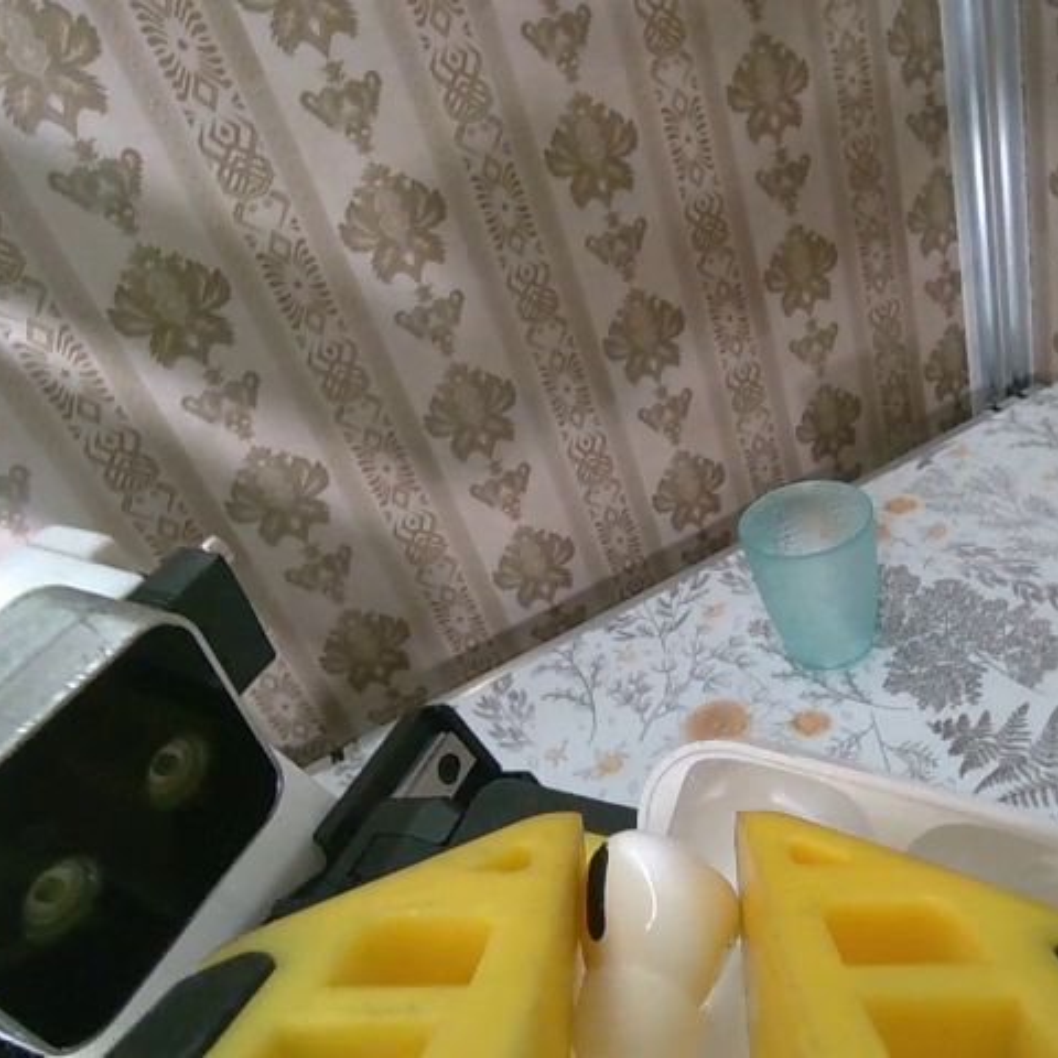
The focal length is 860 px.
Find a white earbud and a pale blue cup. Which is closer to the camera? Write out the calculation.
White earbud: pixel (655, 937), depth ≈ 7.8 cm
Pale blue cup: pixel (814, 574), depth ≈ 46.8 cm
Compare the depths: 7.8 < 46.8
Closer: white earbud
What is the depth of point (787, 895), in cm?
7.1
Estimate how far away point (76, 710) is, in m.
0.10
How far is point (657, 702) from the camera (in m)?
0.54
